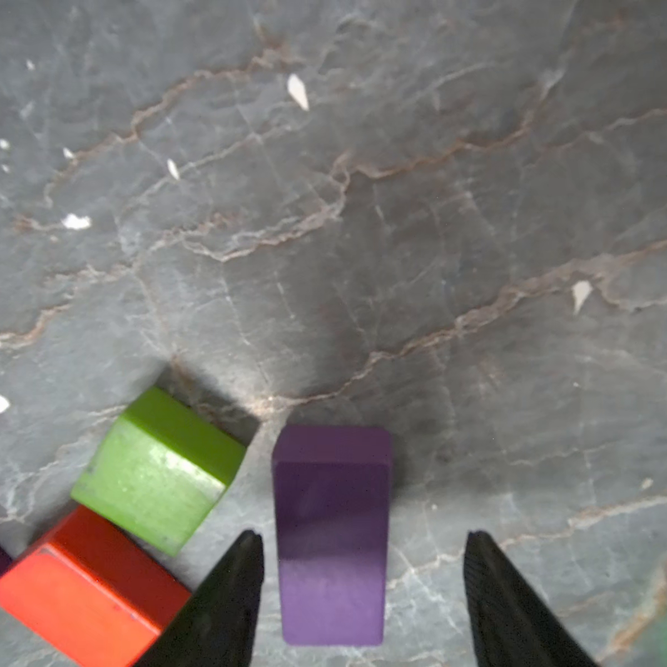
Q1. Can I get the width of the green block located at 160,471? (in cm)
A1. Close to 3.0 centimeters.

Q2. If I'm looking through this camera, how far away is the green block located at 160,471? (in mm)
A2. About 91 millimeters.

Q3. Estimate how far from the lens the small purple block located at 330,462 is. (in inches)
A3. It's roughly 3.4 inches from the lens.

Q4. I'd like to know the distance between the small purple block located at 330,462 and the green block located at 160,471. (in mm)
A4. Roughly 42 millimeters in a straight line.

